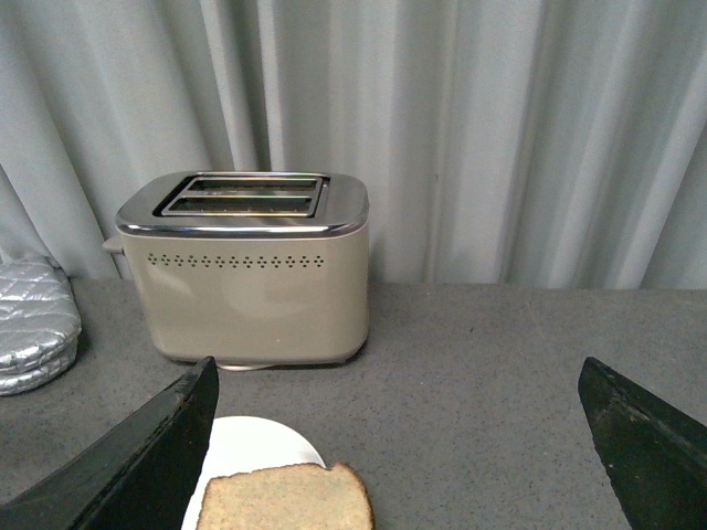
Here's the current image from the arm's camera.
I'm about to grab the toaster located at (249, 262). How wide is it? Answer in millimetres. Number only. 235
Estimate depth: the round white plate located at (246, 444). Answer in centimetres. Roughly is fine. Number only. 41
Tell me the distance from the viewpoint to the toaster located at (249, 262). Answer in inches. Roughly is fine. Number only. 16
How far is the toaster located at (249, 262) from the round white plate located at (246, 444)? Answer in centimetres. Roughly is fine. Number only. 17
